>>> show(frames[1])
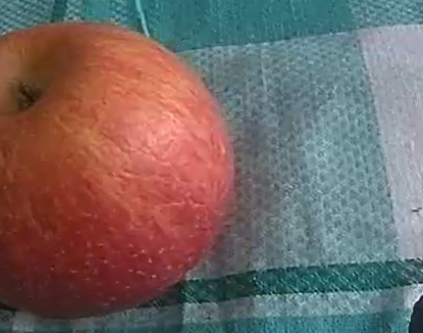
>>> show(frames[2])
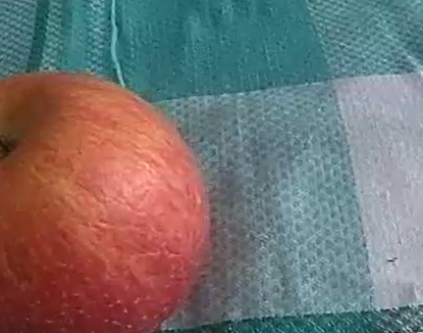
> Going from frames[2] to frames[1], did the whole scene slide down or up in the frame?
up
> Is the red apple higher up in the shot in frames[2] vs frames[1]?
no
